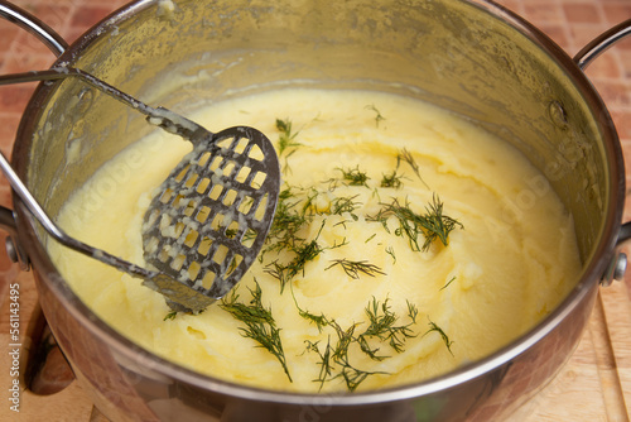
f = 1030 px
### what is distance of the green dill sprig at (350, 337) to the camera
15.5 in

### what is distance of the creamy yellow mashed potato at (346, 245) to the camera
16.6 in

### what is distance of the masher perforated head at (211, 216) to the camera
16.2 in

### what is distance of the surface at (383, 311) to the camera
15.9 in

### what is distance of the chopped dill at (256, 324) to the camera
15.8 in

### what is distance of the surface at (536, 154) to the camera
18.5 in

